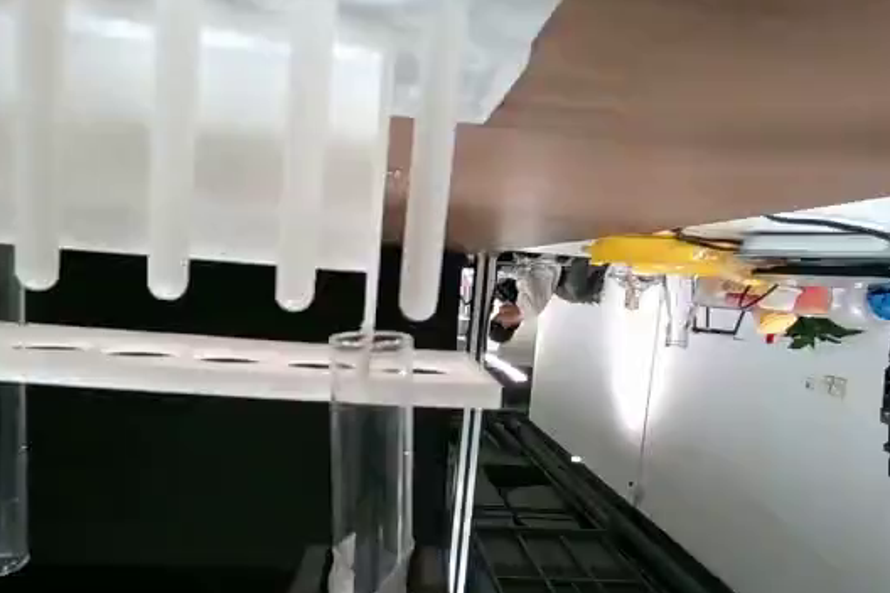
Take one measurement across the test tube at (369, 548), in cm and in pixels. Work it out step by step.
True span ≈ 1.7 cm
Endpoints: (334, 548), (412, 548)
Span in pixels = 412 - 334 = 78 px
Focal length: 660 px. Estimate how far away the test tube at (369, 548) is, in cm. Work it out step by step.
Depth = focal length · true span / span in pixels = 660 · 1.7 / 78 = 14.4 cm
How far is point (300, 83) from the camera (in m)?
0.139
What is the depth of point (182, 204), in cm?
14.2
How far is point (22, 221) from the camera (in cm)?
13.8
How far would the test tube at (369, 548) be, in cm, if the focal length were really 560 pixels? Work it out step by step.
Depth = focal length · true span / span in pixels = 560 · 1.7 / 78 = 12.2 cm
